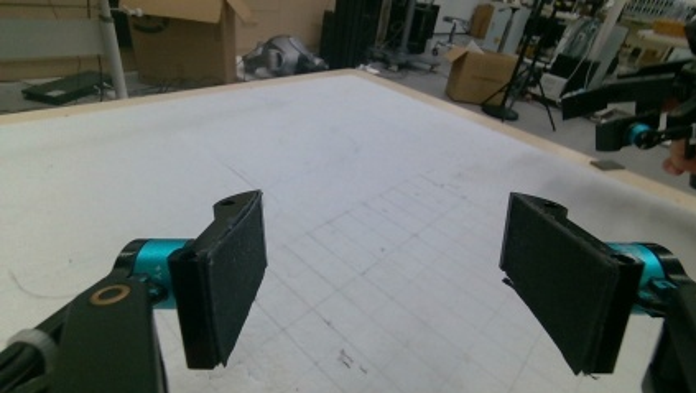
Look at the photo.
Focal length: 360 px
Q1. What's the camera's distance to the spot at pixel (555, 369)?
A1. 0.180 m

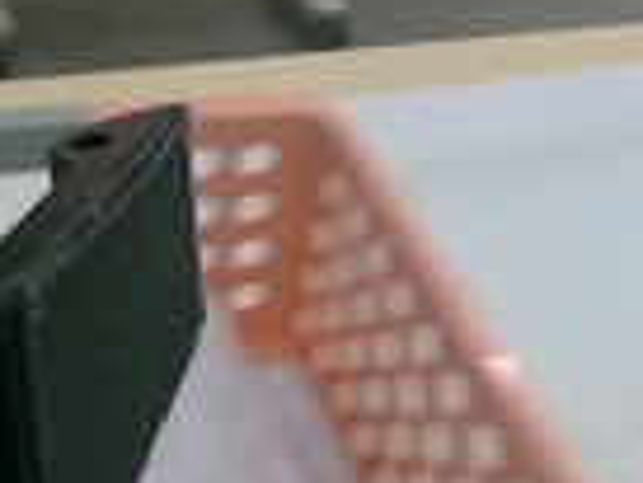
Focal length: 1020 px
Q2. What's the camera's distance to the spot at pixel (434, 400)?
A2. 0.230 m

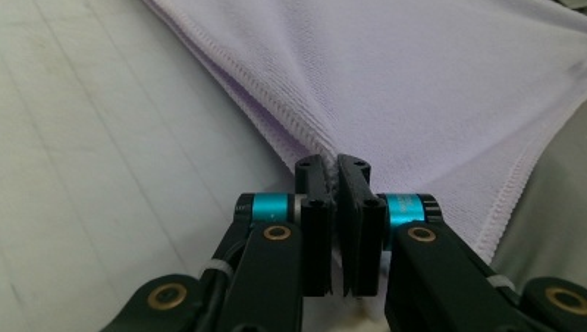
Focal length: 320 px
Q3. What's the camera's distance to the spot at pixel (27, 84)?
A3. 0.122 m

